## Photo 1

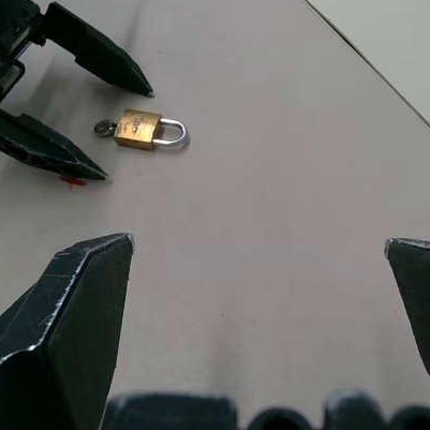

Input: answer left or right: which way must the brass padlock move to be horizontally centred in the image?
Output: right
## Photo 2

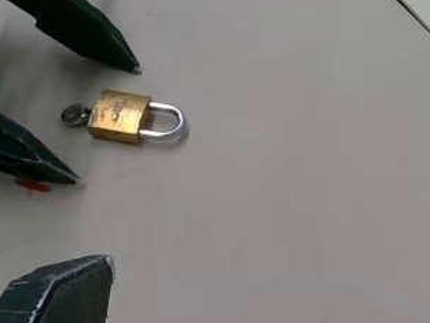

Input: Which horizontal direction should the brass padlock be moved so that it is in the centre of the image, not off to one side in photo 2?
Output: right
